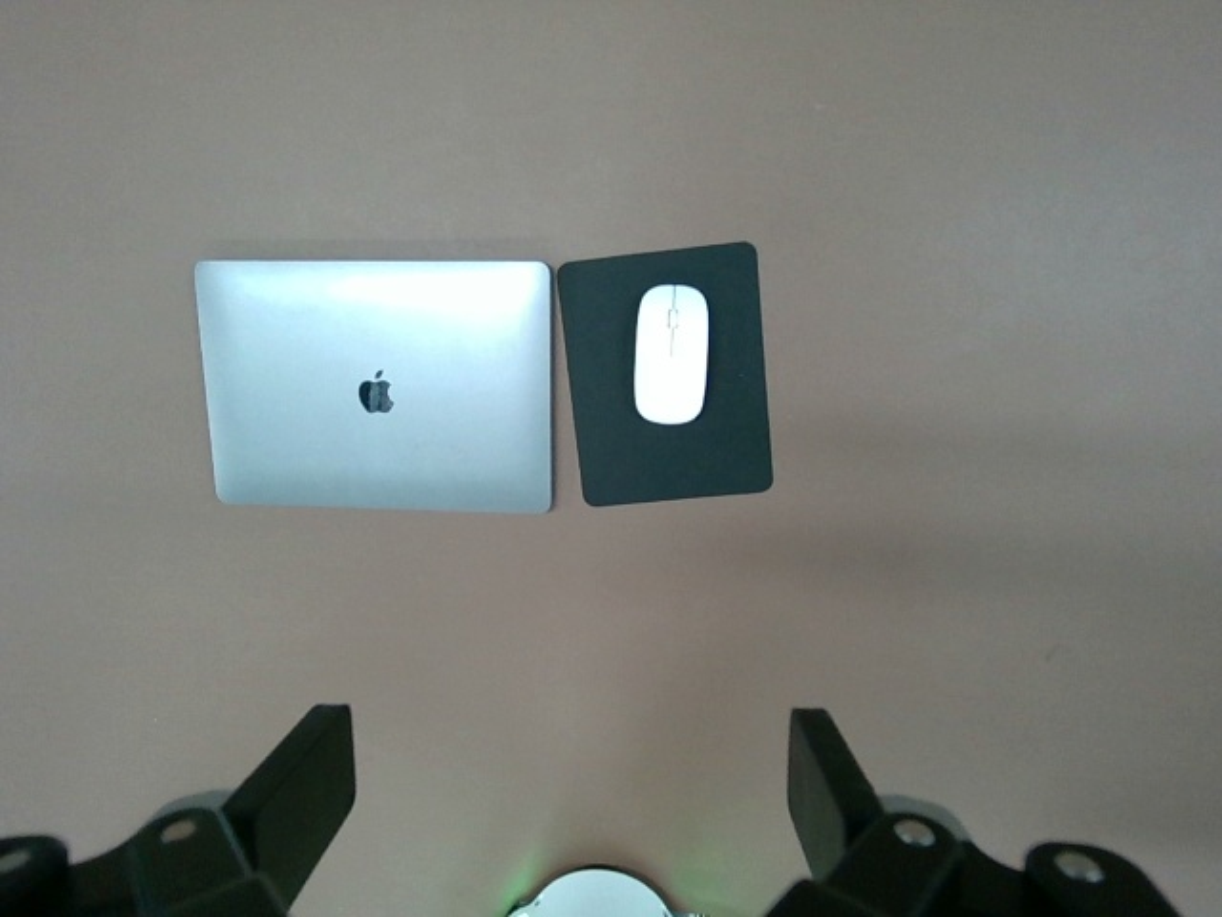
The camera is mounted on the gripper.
How wide is the white mouse where the fingers would close on it? Reply in plain English. Answer: That'd be about 6 centimetres.
how far away is the silver laptop from the camera in this shot
Reply in plain English. Answer: The camera is 63 centimetres from the silver laptop.
From this photo, how wide is the silver laptop? Reply in plain English. Answer: That'd be about 21 centimetres.
distance from camera to the white mouse? Reply in plain English. Answer: Close to 60 centimetres.
Guess the length of the white mouse. Reply in plain English. Answer: Looks like 11 centimetres.
